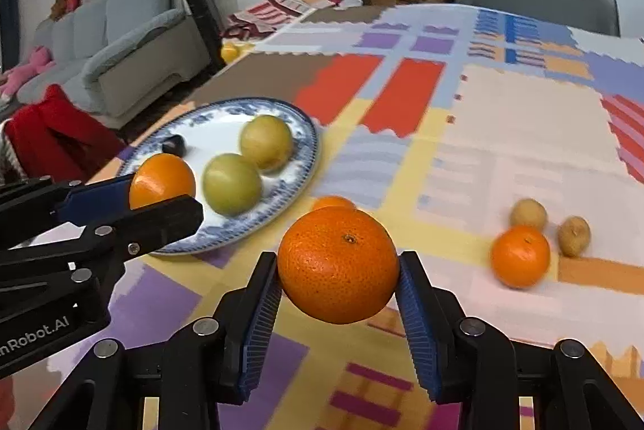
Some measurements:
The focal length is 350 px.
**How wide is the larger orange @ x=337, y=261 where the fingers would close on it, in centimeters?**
About 3.8 cm

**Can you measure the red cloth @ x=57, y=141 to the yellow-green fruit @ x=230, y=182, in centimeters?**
About 44.1 cm

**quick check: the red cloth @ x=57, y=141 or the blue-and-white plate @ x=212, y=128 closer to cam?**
The blue-and-white plate

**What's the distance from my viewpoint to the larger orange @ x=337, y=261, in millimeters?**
About 99 mm

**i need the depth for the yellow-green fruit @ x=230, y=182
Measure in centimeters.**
About 24.9 cm

